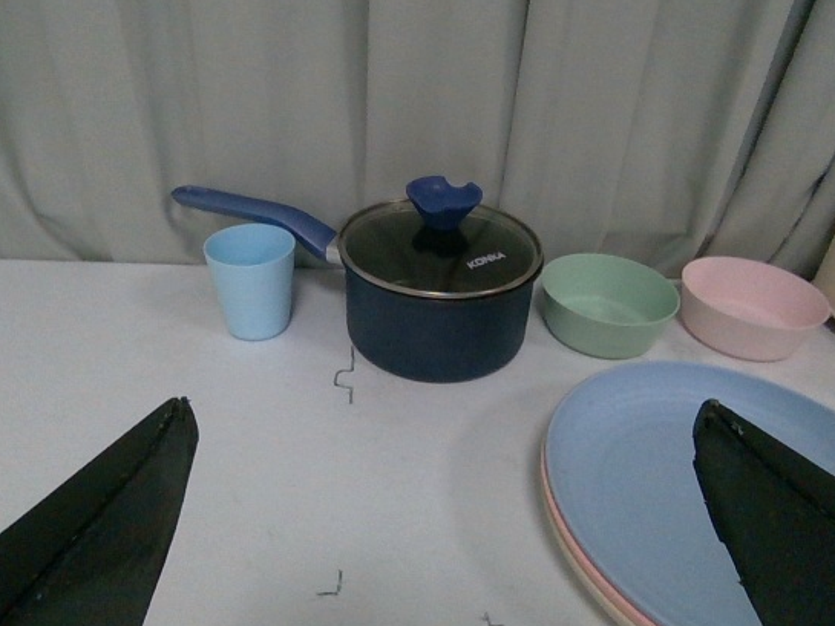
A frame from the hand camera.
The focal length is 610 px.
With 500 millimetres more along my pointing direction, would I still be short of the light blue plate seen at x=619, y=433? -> No.
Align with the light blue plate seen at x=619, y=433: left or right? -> Right.
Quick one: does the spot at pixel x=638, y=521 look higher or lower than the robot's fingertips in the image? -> Lower.
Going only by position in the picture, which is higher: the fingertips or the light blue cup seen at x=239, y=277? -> The light blue cup seen at x=239, y=277.
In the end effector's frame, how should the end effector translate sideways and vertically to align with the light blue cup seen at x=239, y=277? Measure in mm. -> 119 millimetres left, then 181 millimetres down.
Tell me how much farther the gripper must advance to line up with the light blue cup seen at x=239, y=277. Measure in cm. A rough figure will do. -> Approximately 35 centimetres.
